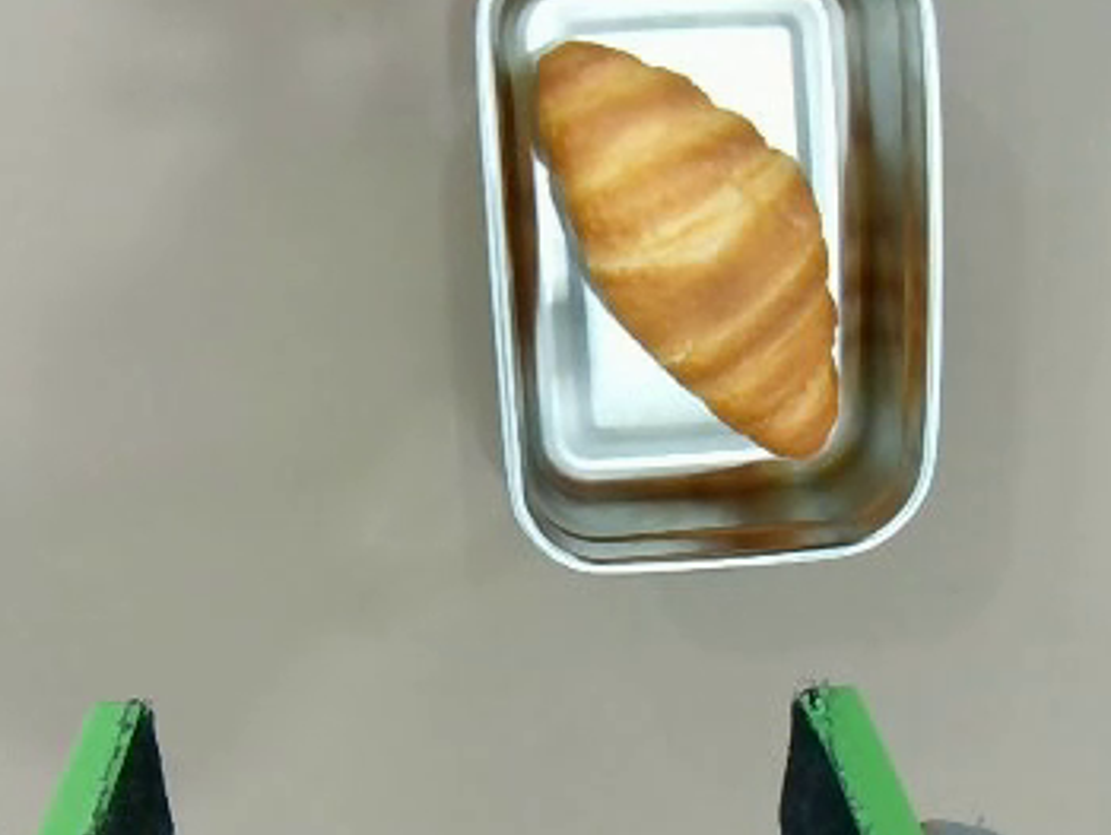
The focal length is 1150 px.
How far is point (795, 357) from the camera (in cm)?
32.8
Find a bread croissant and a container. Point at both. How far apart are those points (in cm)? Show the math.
Bread croissant: at (696, 223), depth ≈ 30.8 cm
Container: at (795, 17), depth ≈ 33.5 cm
Gap in the image plane ≈ 8.2 cm
Depth gap = 33.5 − 30.8 = 2.7 cm
Total distance = √(gap in the image plane² + depth gap²) = √(8.2² + 2.7²) = 8.6 cm
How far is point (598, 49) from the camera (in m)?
0.322
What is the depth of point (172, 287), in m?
0.371
